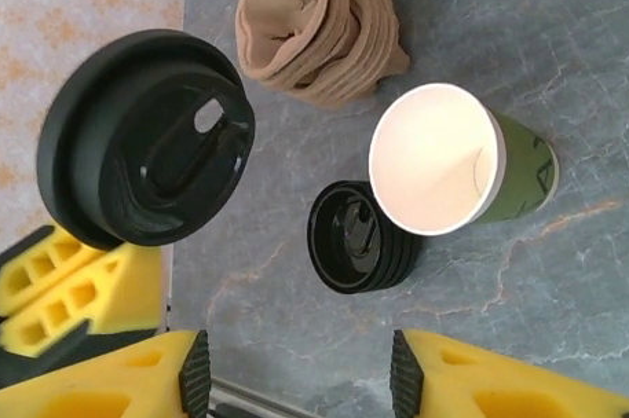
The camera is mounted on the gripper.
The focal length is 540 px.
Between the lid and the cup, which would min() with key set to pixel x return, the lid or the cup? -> The lid.
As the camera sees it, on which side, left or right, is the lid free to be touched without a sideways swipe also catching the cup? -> Left.
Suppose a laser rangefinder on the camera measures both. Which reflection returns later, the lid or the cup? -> The cup.
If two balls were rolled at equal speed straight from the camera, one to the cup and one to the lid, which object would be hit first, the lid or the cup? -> The lid.
